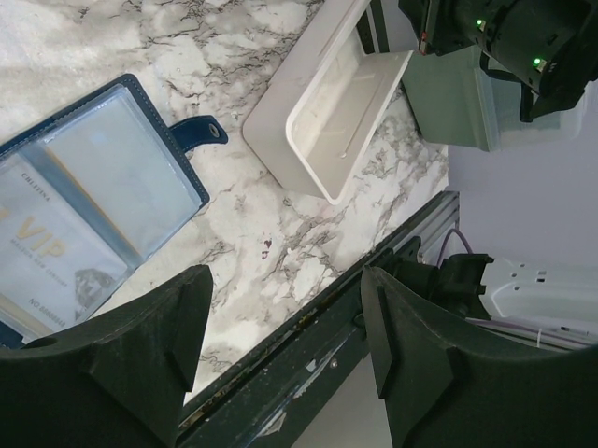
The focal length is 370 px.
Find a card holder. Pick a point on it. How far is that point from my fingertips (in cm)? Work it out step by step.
Where the fingertips would meet: at (285, 275), depth ≈ 14.9 cm
Card holder: at (103, 177), depth ≈ 21.8 cm
Ahead = object depth - fingertip depth = 21.8 - 14.9 = 6.9 cm
Right of the fingertips ≈ -11.2 cm
Down from the fingertips ≈ -4.9 cm
Total distance = √(ahead² + right² + down²) = √(6.9² + (-11.2)² + (-4.9)²) = 14.0 cm
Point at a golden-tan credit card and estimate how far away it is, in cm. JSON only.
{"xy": [42, 257], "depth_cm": 19.9}
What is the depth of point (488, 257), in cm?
48.4
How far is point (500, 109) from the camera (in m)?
0.49
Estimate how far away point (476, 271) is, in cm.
48.0
